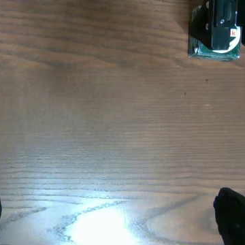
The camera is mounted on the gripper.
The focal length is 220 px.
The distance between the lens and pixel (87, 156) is 29cm.
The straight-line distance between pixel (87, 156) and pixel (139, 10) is 21cm.
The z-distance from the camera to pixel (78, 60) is 29cm.
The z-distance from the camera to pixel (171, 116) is 31cm.
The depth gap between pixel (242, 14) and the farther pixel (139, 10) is 9cm.
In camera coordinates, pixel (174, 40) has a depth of 31cm.
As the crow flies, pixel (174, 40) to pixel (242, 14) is 11cm.
